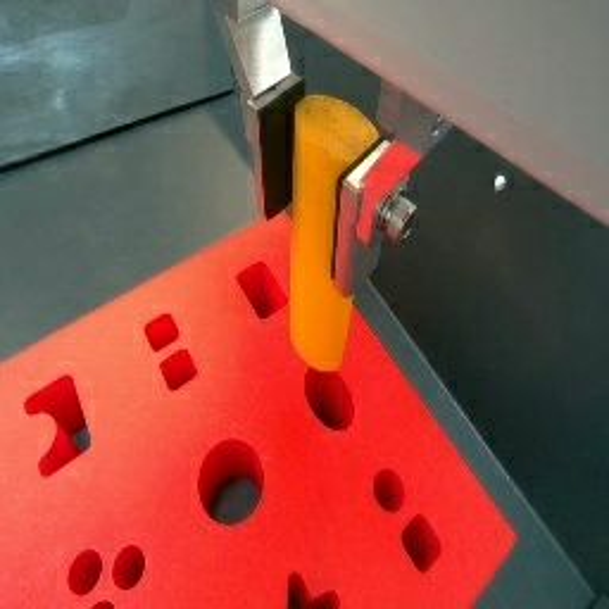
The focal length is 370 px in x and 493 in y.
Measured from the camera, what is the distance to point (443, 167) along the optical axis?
0.269m

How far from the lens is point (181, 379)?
246 millimetres

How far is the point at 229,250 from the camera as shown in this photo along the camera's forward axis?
276 mm

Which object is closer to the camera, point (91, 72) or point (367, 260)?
point (367, 260)

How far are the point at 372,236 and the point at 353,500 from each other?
0.130m

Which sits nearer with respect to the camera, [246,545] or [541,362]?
[246,545]

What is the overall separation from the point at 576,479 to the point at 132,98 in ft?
1.555

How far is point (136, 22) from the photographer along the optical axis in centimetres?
40.6

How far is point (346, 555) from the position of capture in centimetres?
19.0

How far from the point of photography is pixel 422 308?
0.997 feet

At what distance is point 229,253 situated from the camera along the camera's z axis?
0.276 metres

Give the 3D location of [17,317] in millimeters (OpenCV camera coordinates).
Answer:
(-222, 8, 292)

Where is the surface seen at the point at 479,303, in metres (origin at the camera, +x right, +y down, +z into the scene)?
(0.131, -0.001, 0.267)

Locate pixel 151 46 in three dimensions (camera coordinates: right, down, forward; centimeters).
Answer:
(-16.4, -21.7, 41.3)

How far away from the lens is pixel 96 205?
0.353 metres

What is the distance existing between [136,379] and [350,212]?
0.167 m

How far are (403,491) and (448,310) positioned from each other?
0.122 metres

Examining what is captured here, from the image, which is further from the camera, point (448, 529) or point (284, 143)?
point (448, 529)

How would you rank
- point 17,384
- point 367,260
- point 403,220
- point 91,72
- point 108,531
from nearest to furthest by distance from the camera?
point 403,220, point 367,260, point 108,531, point 17,384, point 91,72

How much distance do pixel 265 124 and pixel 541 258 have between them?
195 millimetres

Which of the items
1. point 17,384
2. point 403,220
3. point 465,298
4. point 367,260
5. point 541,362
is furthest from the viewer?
point 465,298

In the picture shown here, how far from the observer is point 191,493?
197 millimetres

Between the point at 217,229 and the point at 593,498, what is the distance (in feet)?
1.059
